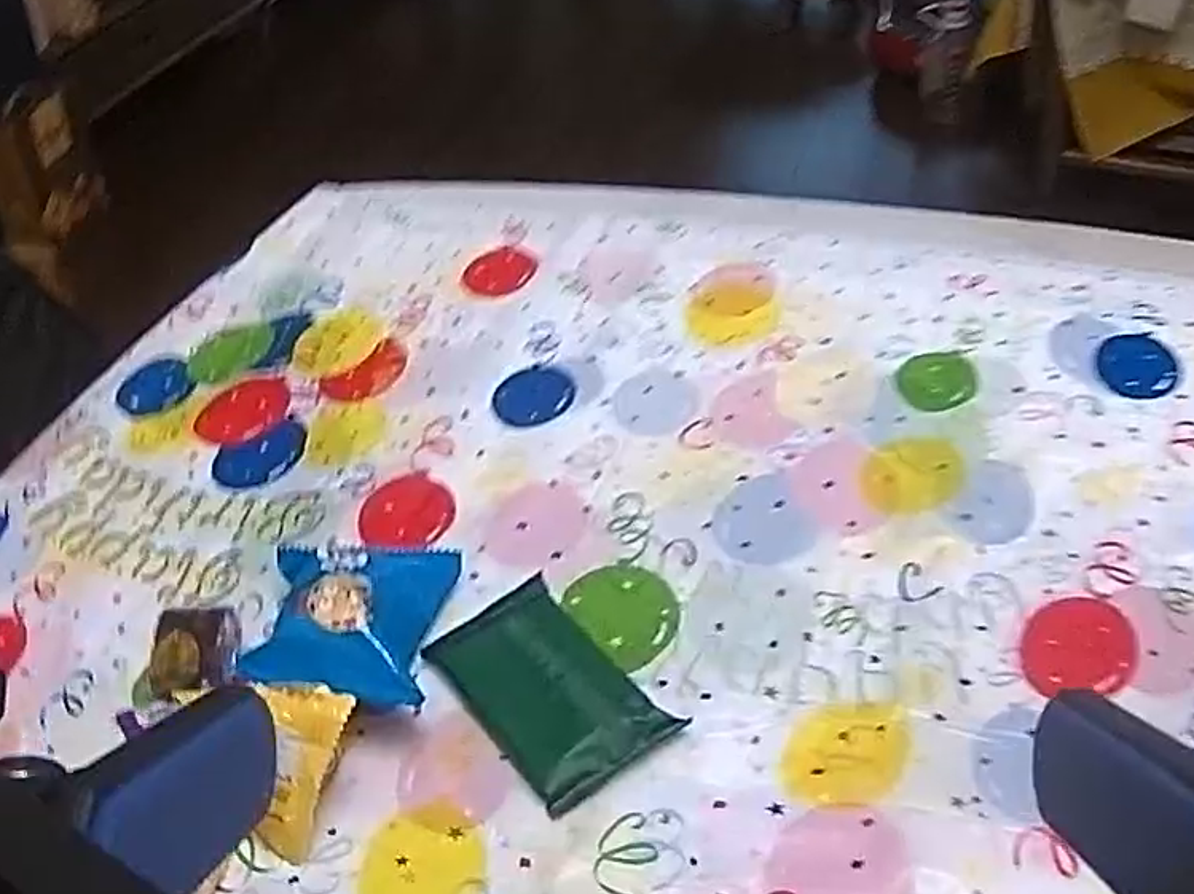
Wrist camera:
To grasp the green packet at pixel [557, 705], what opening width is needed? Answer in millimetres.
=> About 47 millimetres across.
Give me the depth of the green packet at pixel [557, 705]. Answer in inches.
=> About 15.1 inches.
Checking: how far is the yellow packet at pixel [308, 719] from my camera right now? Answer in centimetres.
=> About 34.5 centimetres from the camera.
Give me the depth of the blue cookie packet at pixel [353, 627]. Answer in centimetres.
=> Close to 37.9 centimetres.
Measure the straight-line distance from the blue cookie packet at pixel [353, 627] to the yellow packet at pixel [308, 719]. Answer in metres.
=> approx 0.042 metres
